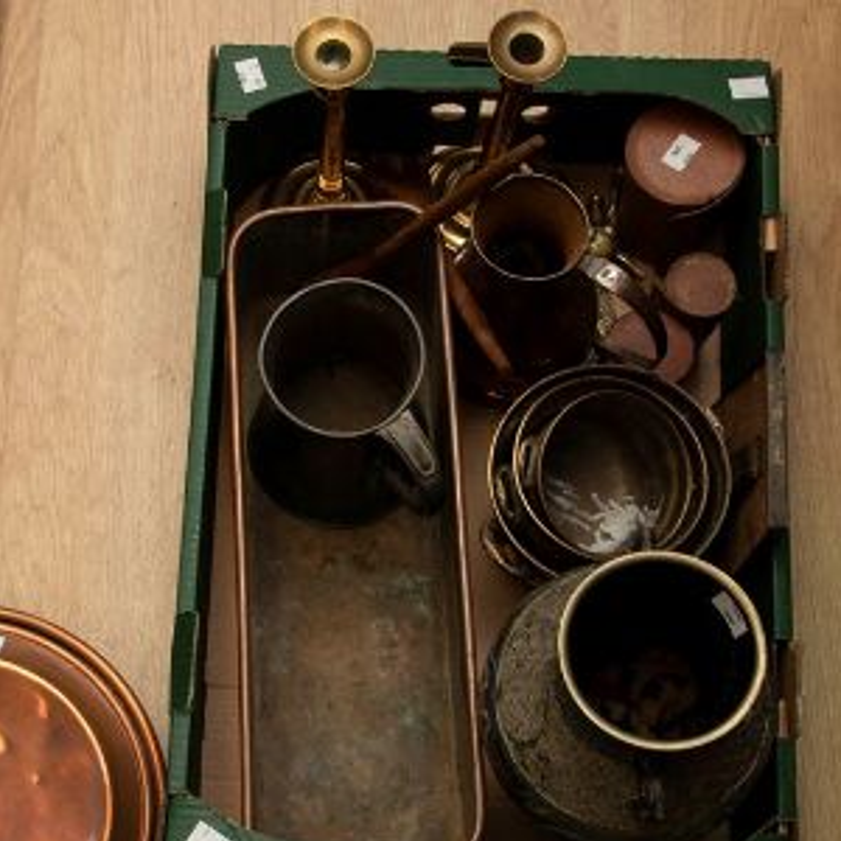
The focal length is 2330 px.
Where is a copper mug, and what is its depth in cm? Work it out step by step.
Location: (343, 405)
Edges: (334, 278), (351, 522)
Size in the image = √((351 - 334)² + (522 - 278)²) = 245 px
Real size ≈ 16.6 cm
Depth = focal length × real size / size in the image = 2330 × 16.6 / 245 = 157.9 cm
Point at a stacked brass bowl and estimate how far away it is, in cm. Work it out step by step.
Location: (604, 472)
Edges: (491, 500), (721, 444)
Size in the image = √((721 - 491)² + (500 - 444)²) = 237 px
Real size ≈ 16.1 cm
Depth = focal length × real size / size in the image = 2330 × 16.1 / 237 = 158.3 cm
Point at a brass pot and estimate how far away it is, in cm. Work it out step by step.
Location: (632, 702)
Edges: (564, 833), (702, 562)
Size in the image = √((702 - 564)² + (833 - 562)²) = 304 px
Real size ≈ 18.5 cm
Depth = focal length × real size / size in the image = 2330 × 18.5 / 304 = 141.8 cm
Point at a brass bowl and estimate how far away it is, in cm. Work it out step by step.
Location: (542, 413)
Edges: (489, 475), (727, 452)
Size in the image = √((727 - 489)² + (475 - 452)²) = 239 px
Real size ≈ 16.1 cm
Depth = focal length × real size / size in the image = 2330 × 16.1 / 239 = 157.0 cm
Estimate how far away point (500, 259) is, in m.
1.626
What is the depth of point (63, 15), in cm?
176.0
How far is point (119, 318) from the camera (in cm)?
170.2
